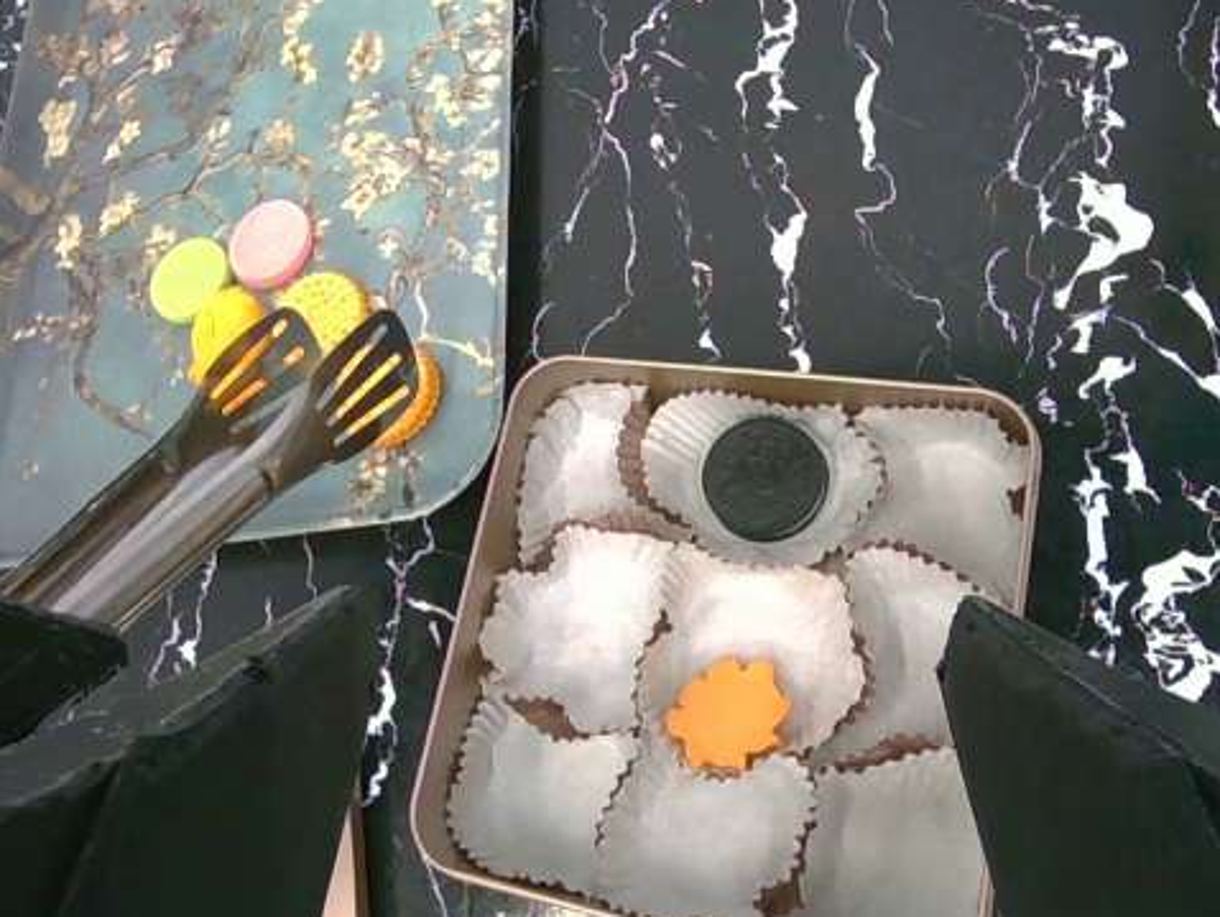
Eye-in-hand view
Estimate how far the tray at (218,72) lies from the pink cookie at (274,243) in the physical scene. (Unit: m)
0.131m.
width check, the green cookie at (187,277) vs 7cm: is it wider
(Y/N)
N.
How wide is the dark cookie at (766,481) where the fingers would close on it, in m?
0.046m.
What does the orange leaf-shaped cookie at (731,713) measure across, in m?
0.039m.
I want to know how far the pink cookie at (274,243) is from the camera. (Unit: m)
0.477m.
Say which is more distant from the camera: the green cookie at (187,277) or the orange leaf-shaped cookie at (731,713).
The green cookie.
